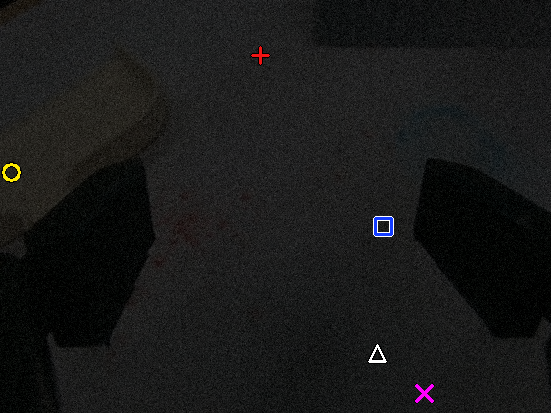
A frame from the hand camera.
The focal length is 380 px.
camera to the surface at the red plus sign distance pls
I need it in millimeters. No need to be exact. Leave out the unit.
241
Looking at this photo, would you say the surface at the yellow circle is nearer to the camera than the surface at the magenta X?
No
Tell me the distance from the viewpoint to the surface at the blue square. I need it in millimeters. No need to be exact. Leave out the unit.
160
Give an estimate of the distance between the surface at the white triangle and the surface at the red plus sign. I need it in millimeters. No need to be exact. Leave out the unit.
190
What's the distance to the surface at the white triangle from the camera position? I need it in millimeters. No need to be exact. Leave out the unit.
133
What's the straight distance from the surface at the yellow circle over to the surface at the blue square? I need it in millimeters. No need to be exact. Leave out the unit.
219
